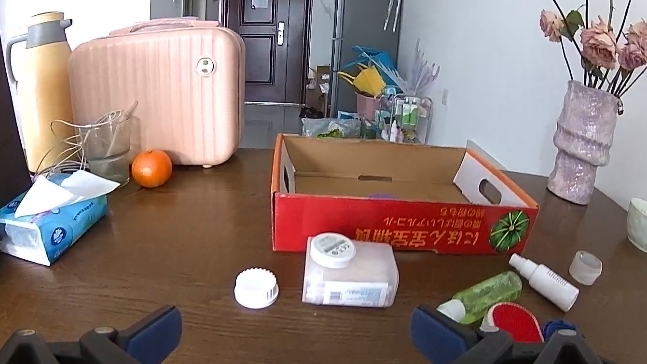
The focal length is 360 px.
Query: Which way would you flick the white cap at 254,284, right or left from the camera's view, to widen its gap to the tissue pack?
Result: right
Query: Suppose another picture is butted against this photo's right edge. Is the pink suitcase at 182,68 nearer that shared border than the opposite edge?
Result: no
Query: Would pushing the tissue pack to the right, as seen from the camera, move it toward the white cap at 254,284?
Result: yes
